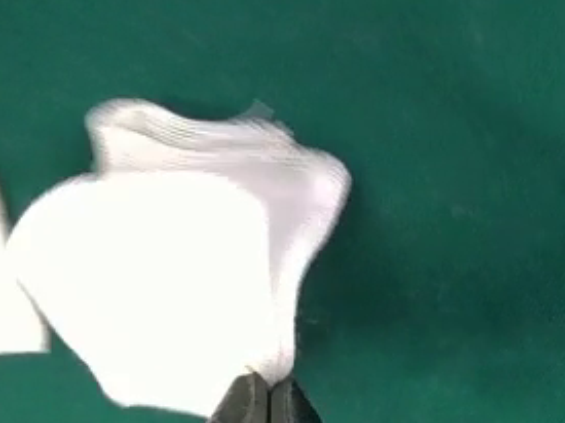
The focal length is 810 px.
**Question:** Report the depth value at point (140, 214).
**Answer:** Roughly 13.7 centimetres

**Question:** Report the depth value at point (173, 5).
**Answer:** Roughly 13.3 centimetres

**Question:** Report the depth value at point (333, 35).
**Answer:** Roughly 12.8 centimetres

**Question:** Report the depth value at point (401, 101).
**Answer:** Roughly 13.1 centimetres

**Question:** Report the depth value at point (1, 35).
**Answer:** Roughly 14.5 centimetres

